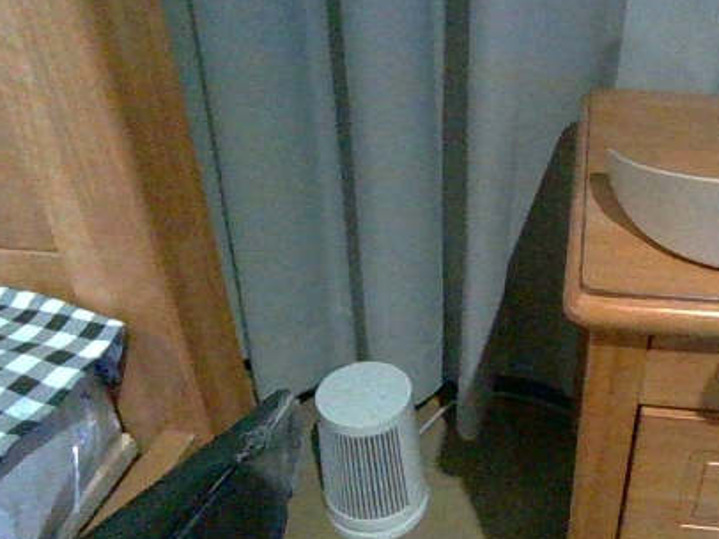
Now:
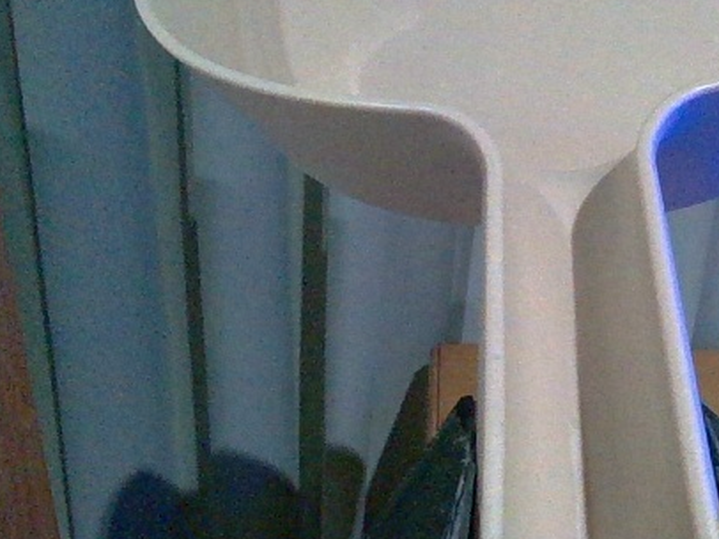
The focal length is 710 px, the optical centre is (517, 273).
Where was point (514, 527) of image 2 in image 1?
moved
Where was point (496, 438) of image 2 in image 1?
moved
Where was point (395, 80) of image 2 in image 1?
out of view
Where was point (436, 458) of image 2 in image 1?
on the gripper
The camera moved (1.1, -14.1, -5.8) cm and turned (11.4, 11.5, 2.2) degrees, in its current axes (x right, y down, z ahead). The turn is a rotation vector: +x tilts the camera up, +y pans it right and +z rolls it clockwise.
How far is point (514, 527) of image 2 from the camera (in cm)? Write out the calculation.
Same point in image 1: it moved, so can't triangulate
Depth ≈ 8.5 cm
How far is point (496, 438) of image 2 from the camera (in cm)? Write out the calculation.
Same point in image 1: it moved, so can't triangulate
Depth ≈ 8.2 cm
